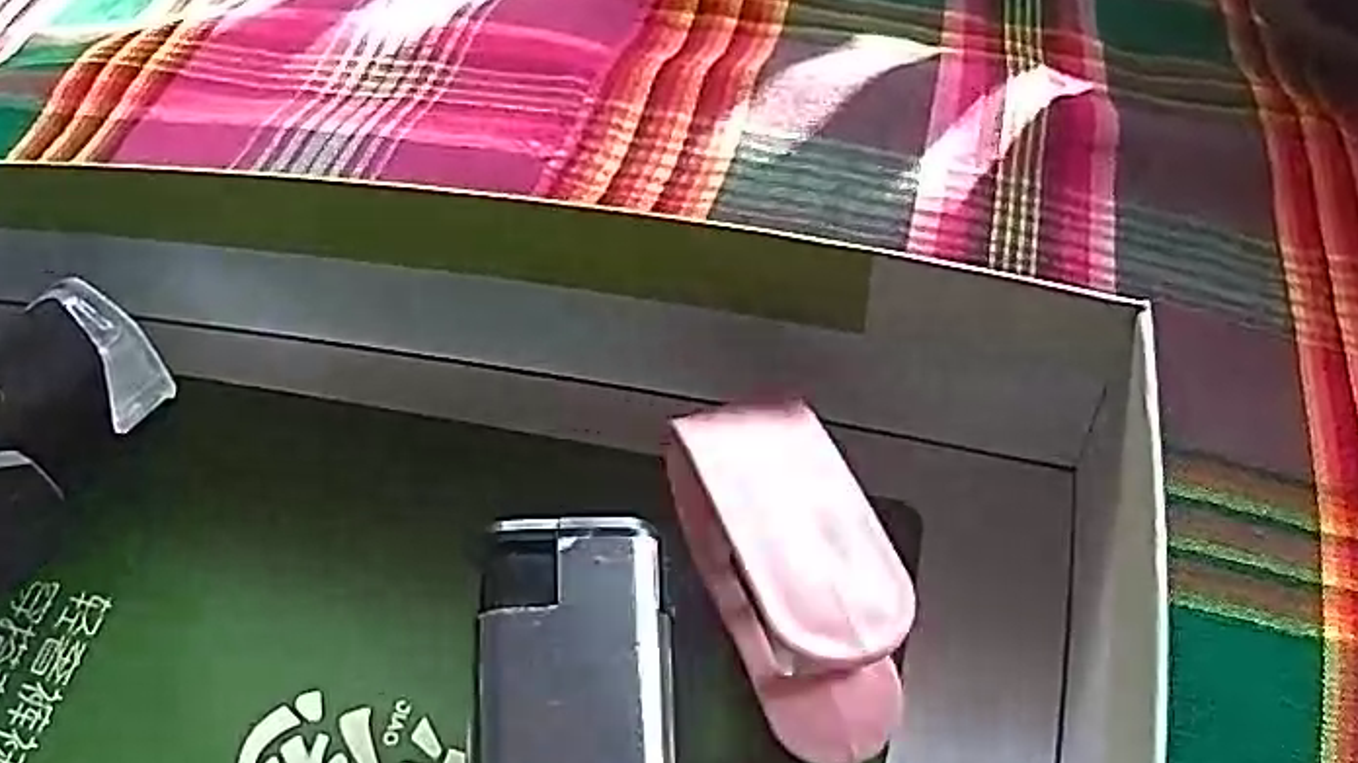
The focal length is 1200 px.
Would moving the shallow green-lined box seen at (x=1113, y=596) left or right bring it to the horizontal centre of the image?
left
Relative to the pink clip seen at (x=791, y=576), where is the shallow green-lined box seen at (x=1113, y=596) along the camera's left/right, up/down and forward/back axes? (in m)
0.041 to the right, then 0.003 down, then 0.000 back
